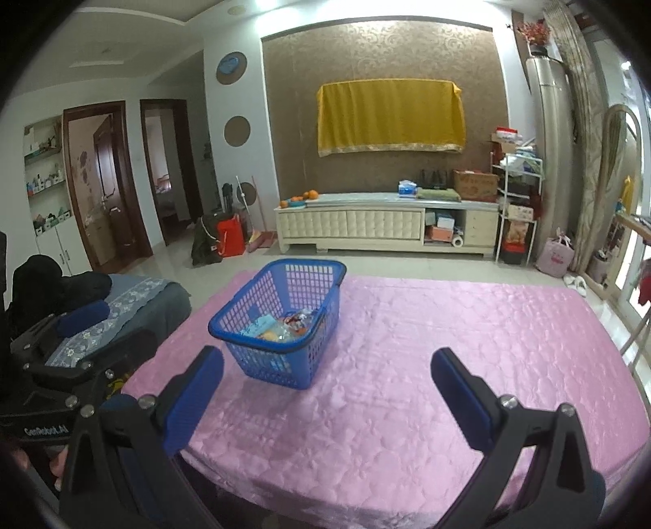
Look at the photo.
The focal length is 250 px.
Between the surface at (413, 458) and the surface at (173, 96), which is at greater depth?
the surface at (173, 96)

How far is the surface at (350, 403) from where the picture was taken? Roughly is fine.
about 34 cm

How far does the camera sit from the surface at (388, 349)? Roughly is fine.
about 41 cm

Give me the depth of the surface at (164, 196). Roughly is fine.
about 288 cm

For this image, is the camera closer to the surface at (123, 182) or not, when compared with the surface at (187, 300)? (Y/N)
N

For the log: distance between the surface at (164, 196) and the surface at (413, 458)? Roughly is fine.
about 385 cm

